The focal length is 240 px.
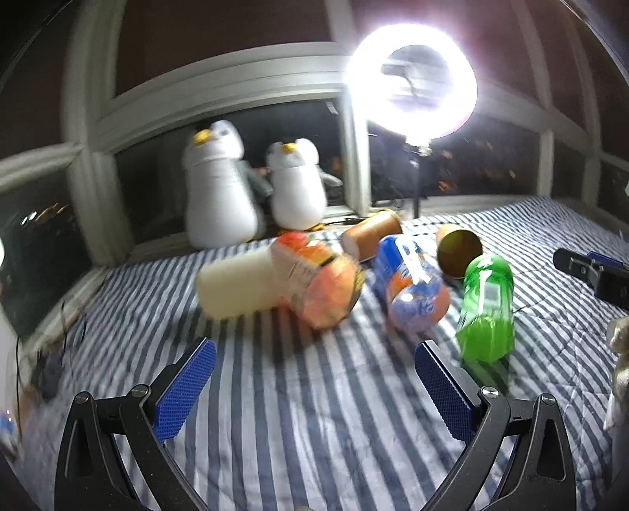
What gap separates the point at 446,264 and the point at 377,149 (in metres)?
0.381

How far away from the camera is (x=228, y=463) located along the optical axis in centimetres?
12.9

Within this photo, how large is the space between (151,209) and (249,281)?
520 millimetres

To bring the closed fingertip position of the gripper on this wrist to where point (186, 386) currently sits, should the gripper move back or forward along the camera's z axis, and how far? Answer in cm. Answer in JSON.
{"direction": "back", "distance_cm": 5.3}

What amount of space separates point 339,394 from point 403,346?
8.2 cm

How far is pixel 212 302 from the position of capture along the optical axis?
10.16 inches

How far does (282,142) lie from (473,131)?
601mm

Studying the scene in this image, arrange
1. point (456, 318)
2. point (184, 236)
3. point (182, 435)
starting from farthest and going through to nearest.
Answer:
1. point (184, 236)
2. point (456, 318)
3. point (182, 435)

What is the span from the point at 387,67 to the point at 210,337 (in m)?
0.620

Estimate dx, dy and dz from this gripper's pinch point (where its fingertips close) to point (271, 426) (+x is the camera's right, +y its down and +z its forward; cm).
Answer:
(-3.5, 9.1, 3.0)

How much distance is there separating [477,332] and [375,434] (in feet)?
0.395

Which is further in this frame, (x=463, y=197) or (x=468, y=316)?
(x=463, y=197)

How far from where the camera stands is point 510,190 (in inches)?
26.42

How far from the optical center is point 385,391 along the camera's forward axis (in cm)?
18.1

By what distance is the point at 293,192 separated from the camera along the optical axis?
0.483 m

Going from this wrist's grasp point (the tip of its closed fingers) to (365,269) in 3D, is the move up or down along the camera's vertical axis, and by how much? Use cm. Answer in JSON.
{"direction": "up", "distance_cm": 3.2}

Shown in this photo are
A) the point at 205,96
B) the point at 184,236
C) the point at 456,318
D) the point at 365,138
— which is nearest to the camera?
the point at 456,318

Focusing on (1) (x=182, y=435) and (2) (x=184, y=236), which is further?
(2) (x=184, y=236)

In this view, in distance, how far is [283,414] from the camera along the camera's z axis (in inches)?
6.70

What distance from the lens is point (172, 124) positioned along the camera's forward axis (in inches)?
16.93

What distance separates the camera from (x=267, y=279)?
0.259 meters

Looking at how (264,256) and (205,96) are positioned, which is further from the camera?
(205,96)

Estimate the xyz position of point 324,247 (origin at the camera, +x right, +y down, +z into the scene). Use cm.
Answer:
(0.9, -2.1, 25.2)

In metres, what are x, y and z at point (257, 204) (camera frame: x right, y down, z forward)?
(-0.124, -0.135, 0.495)

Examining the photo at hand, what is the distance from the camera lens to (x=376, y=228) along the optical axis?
34.7cm

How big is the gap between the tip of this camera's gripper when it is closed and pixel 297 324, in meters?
0.142

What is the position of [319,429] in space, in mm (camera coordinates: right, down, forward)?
(2, 124, 156)
